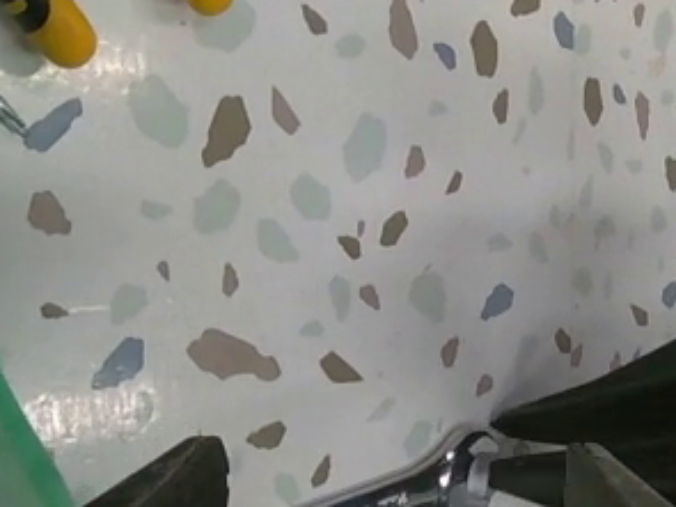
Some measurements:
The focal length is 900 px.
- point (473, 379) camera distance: 31.6 centimeters.
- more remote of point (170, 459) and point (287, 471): Point (287, 471).
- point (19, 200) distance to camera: 20.5 centimeters.
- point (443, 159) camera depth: 29.8 centimeters.
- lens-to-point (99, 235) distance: 21.8 centimeters.
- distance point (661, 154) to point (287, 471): 23.8 centimeters.
